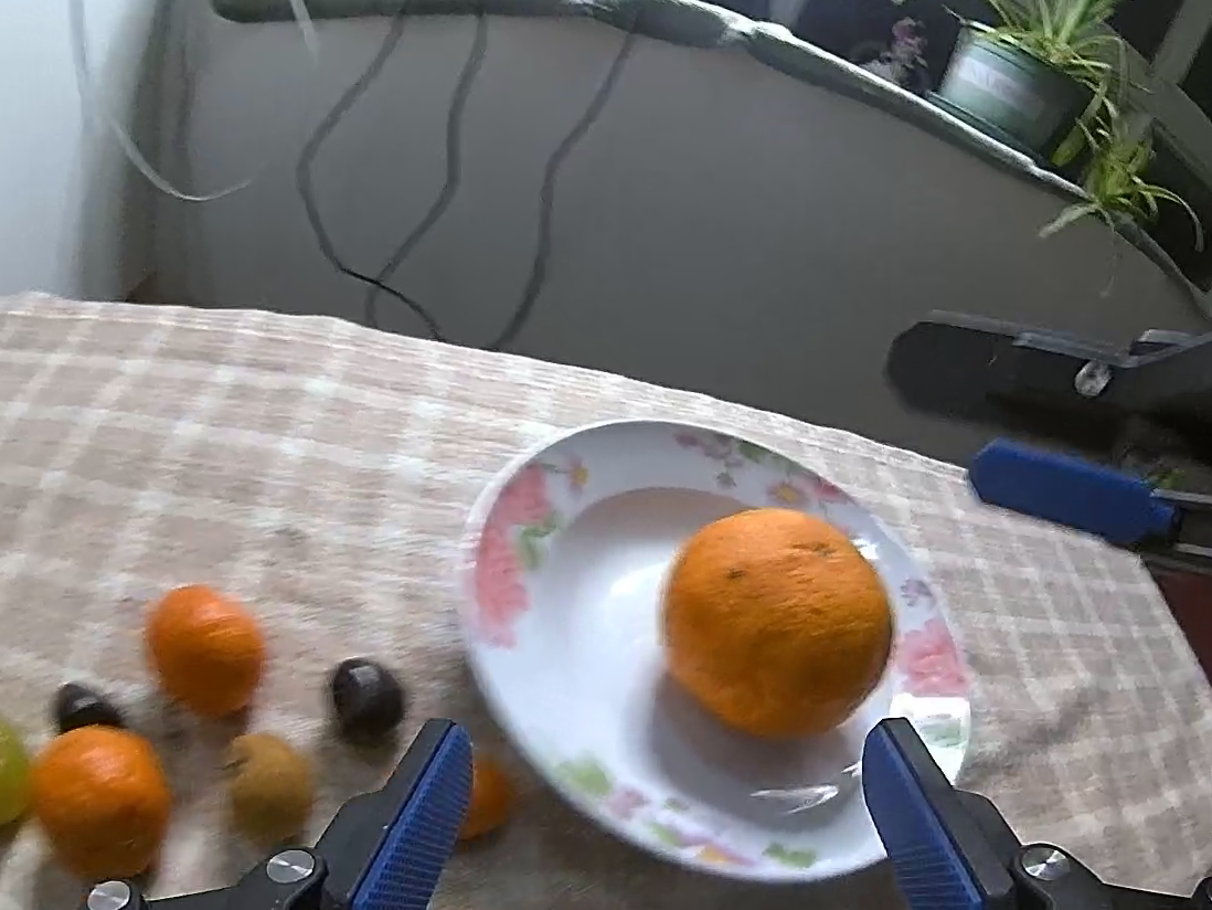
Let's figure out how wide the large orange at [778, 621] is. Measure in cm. 6.7
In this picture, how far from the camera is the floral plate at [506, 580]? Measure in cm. 19.9
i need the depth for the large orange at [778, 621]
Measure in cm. 18.0
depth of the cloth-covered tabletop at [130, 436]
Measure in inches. 8.1
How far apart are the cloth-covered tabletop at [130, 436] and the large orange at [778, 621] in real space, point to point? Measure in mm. 253
